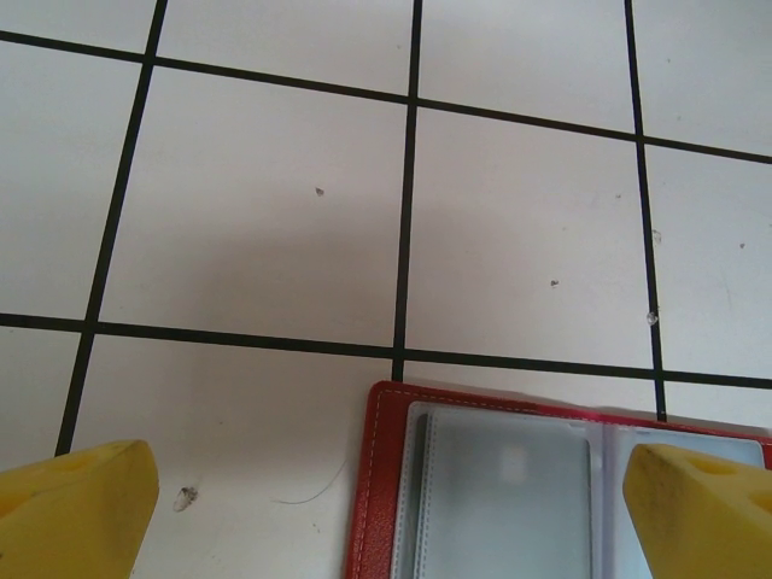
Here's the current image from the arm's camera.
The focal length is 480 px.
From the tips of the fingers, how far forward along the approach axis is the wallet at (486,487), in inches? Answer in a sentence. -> Along the tool axis, the wallet at (486,487) sits beyond the tool tip by 1.7 inches.
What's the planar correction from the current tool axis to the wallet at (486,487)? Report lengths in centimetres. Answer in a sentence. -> In gripper coordinates, pointing the fingers straight at the wallet at (486,487) calls for a shift of 3.2 centimetres right and 5.5 centimetres down.
